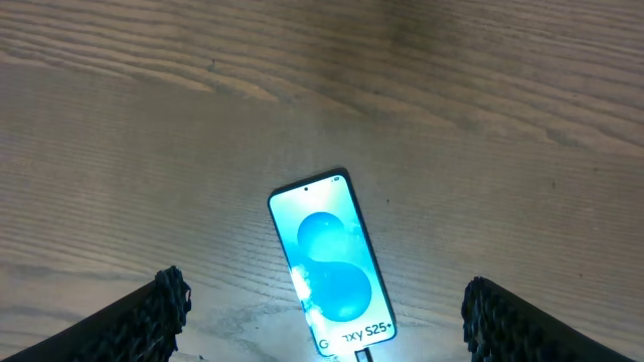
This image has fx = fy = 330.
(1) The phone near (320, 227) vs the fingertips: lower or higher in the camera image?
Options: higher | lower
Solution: higher
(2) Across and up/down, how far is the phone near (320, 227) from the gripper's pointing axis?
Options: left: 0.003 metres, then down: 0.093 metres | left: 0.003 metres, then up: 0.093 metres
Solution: left: 0.003 metres, then down: 0.093 metres
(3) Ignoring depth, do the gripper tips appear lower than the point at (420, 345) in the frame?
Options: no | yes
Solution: no
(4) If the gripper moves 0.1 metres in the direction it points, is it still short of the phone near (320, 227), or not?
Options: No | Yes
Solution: Yes
